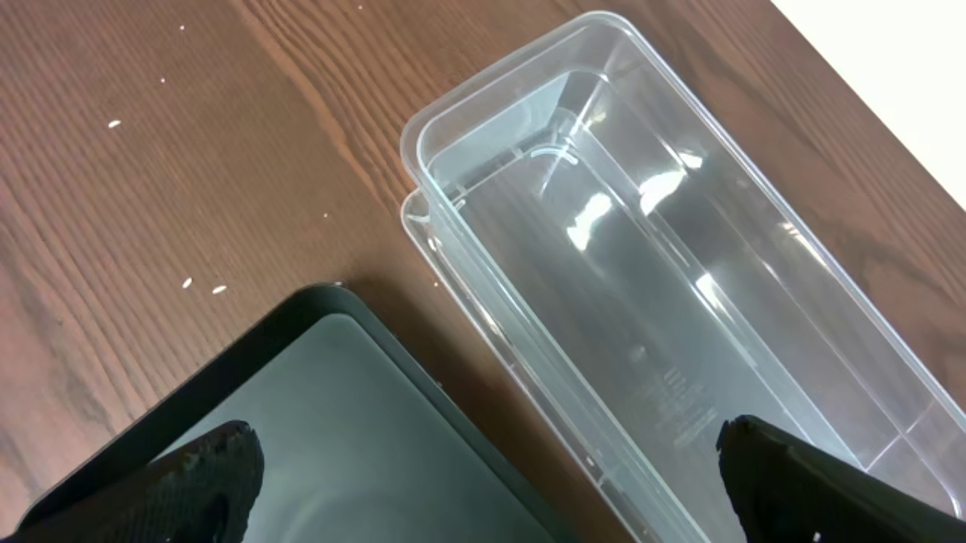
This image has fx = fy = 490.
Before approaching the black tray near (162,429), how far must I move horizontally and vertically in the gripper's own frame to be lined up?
left 16.8 centimetres; down 11.2 centimetres
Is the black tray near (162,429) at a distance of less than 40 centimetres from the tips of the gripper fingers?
yes
